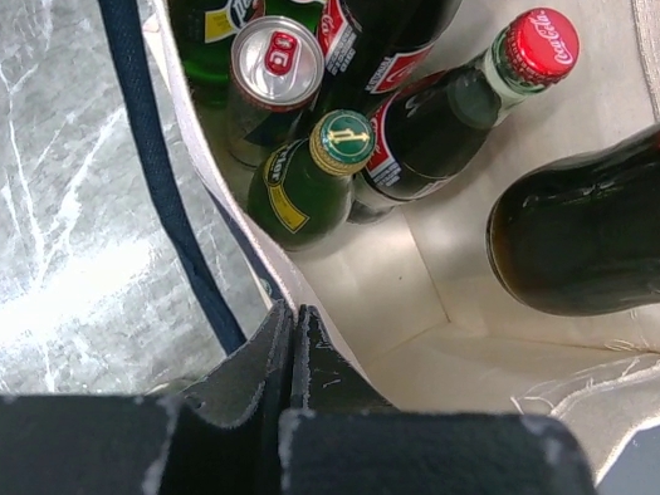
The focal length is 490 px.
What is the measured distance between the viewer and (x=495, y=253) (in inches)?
8.73

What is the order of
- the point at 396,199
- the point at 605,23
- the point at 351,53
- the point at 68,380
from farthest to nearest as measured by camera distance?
1. the point at 68,380
2. the point at 396,199
3. the point at 351,53
4. the point at 605,23

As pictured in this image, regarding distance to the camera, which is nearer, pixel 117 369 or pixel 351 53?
pixel 351 53

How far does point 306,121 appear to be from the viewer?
30.1 cm

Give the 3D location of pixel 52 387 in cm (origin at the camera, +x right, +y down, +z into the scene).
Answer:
(-20.0, 10.1, 34.5)

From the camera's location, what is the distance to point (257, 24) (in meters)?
0.270

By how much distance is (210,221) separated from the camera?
382 millimetres

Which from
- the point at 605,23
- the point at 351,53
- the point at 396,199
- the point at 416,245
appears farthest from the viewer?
the point at 416,245

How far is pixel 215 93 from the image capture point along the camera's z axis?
327 mm

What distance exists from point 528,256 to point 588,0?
0.390ft

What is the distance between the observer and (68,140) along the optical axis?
0.366m

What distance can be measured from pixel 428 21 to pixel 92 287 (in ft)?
0.946

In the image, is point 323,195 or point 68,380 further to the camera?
point 68,380

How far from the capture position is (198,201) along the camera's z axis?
1.253 feet

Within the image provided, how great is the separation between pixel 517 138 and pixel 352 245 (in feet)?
0.545

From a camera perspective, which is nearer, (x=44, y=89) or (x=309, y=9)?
(x=309, y=9)

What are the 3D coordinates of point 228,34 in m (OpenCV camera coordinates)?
(-0.060, -0.125, 0.289)

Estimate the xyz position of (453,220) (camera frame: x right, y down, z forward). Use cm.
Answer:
(9.1, -2.0, 36.8)

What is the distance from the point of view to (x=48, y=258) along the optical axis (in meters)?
0.353

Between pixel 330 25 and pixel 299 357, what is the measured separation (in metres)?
0.213

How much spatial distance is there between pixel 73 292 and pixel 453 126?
28.9 centimetres

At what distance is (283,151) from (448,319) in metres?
0.216

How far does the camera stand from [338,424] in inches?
1.29
